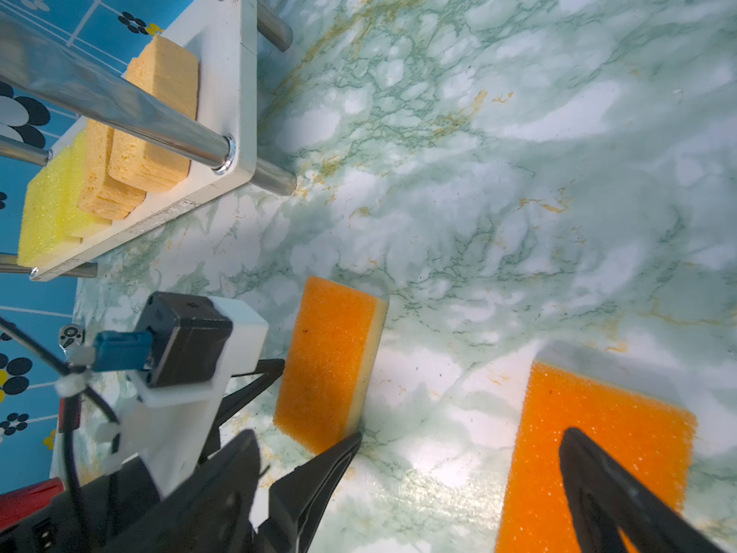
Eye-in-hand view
What's the depth to the spot at (666, 184) in m? Just the number.
Answer:
0.141
What's the distance to the spot at (130, 470) from the camera position in m? Just the number.
Answer:
0.175
For the spot at (85, 20) and the spot at (580, 385), which is farther from the camera?
Answer:
spot at (85, 20)
Estimate, in the real 3D scene, the distance from the spot at (50, 66) to the spot at (85, 20). Report lengths in m. Just the number.
Answer:
0.574
